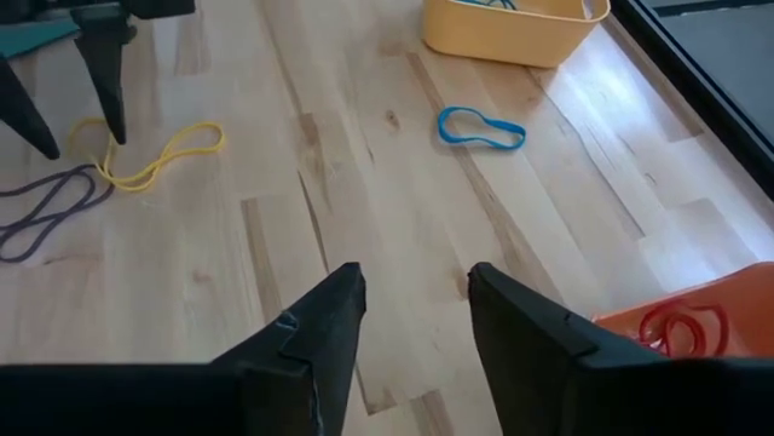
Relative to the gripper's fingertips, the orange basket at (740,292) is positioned 20.5 centimeters right, 7.2 centimeters down and 11.0 centimeters forward.
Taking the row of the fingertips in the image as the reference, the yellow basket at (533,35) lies above it.
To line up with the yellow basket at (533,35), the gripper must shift right.
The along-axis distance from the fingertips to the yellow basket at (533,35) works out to 25.9 centimeters.
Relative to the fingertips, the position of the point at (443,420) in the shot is lower.
